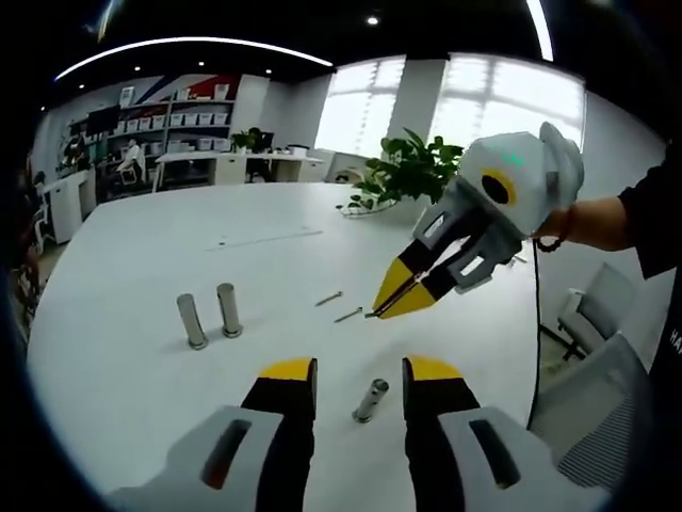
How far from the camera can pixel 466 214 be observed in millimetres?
162

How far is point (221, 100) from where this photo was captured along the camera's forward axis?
3.33 meters

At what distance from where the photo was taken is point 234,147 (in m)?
2.72

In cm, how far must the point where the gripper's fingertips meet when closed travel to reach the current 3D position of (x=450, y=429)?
7.0

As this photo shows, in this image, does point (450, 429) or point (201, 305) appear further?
point (201, 305)

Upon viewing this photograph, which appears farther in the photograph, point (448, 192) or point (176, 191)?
point (176, 191)

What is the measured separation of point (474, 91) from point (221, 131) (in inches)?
188.21

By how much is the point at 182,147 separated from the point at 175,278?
4.67 metres

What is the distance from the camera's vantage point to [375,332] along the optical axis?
29.5 cm

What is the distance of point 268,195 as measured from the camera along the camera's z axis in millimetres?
792

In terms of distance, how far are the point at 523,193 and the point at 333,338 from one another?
251 mm

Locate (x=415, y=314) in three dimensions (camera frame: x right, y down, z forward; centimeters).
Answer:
(9.7, 8.8, 35.1)

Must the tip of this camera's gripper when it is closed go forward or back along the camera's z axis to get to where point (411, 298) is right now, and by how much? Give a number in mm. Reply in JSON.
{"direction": "forward", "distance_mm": 55}

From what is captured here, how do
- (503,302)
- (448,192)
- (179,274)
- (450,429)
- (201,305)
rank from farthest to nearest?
(503,302) → (179,274) → (201,305) → (448,192) → (450,429)

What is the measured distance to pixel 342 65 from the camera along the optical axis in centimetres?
316.7

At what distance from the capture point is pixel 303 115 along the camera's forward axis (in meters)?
4.15

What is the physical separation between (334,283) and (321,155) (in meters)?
3.94

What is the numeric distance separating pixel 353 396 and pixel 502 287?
52.1 cm

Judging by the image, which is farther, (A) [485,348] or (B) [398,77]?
(B) [398,77]

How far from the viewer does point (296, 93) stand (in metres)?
4.25

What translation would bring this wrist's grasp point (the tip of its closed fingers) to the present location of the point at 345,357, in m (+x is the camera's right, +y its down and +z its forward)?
(-0.014, 0.056, 0.130)

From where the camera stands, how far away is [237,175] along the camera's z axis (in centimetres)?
243.0

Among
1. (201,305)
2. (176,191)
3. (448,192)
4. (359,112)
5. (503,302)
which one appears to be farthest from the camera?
(359,112)

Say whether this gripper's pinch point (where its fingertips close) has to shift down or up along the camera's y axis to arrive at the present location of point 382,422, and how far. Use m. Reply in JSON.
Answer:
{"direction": "down", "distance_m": 0.100}

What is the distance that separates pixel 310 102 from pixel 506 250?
5.20 meters

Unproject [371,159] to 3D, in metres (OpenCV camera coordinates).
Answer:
(0.062, -0.386, 0.810)

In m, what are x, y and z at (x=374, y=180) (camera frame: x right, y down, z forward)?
(0.071, -0.289, 0.791)
